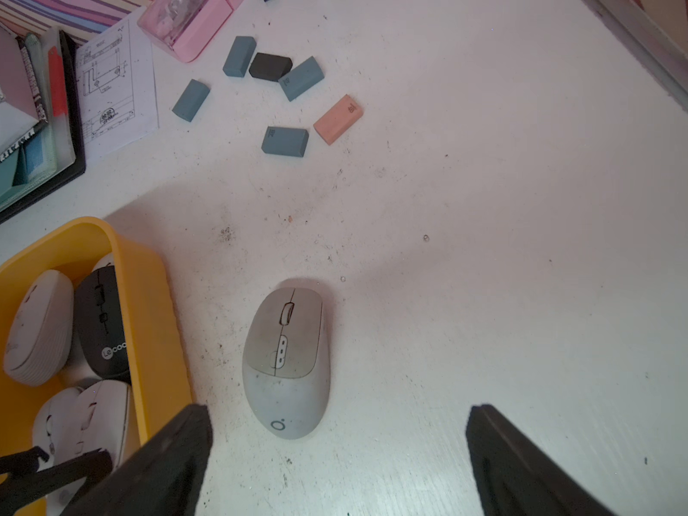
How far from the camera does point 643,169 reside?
220mm

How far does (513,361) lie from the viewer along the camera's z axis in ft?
0.692

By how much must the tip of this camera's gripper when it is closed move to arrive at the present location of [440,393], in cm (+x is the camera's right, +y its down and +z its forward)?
(7.2, 4.5, 12.2)

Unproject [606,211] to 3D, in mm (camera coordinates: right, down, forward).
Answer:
(202, -33, 219)

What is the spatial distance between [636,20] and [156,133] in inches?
19.83

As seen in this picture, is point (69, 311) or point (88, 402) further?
point (69, 311)

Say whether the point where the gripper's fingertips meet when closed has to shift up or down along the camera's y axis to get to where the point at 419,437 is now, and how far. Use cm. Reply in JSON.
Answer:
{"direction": "down", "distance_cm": 7.4}

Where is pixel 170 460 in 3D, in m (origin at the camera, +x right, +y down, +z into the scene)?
(-0.045, 0.049, 0.076)

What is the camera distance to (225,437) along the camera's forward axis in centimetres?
24.9

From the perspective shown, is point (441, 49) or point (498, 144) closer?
point (498, 144)

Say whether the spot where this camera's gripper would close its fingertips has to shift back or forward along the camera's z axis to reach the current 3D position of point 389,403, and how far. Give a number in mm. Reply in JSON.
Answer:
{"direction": "forward", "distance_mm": 129}

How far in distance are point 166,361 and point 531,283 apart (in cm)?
30.3

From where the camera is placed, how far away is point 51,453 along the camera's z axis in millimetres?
248

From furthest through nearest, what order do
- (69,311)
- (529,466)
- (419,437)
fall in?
(69,311) > (419,437) > (529,466)

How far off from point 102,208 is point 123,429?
25.8 centimetres

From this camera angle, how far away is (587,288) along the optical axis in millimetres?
211

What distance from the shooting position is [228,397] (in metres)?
0.256

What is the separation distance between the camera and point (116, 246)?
24.5 centimetres

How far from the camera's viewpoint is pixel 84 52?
0.443 meters

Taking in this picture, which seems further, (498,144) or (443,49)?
(443,49)

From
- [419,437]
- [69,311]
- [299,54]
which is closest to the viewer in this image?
[419,437]

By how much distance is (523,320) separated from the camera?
0.216 m

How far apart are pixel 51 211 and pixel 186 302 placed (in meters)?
0.253

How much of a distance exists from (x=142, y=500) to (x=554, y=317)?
9.78 inches

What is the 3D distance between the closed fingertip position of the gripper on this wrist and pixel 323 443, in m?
0.161

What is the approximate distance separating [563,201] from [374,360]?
19.2cm

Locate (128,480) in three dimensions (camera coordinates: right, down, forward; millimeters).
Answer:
(-49, 47, 67)
